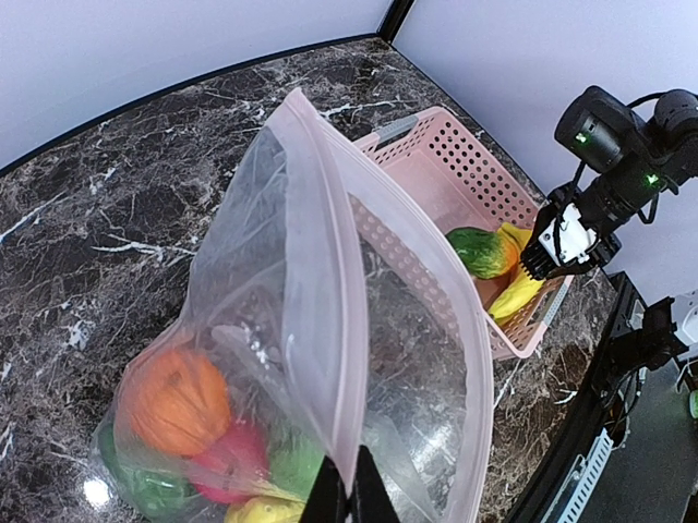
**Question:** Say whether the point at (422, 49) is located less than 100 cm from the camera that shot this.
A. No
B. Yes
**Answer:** B

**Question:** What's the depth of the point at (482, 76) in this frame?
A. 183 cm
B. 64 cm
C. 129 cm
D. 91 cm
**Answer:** B

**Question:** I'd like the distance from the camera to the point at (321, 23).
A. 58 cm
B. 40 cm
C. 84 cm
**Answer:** A

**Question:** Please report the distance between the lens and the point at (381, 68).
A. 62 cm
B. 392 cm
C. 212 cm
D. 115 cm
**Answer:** A

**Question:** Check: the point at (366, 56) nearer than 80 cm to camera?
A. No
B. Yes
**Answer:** B

